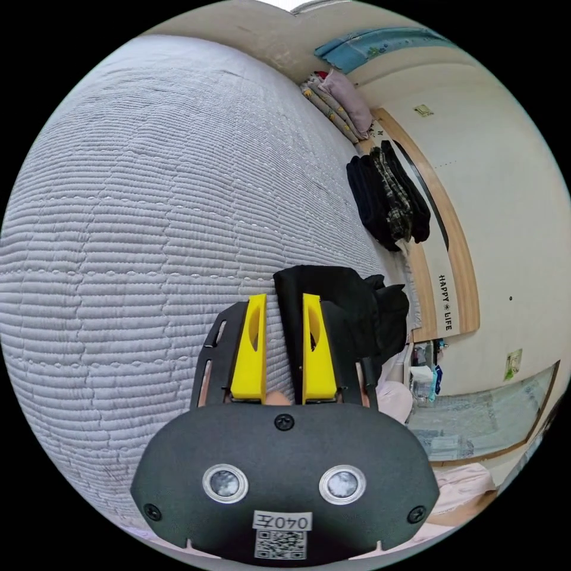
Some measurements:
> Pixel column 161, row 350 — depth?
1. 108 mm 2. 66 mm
1
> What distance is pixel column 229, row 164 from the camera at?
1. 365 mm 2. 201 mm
2
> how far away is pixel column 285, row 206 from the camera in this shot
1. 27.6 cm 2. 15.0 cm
1
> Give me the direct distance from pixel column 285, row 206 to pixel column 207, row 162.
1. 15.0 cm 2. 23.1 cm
1
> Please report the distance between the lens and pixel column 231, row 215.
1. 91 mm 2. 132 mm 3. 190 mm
3
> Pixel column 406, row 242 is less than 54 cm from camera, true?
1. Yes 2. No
2
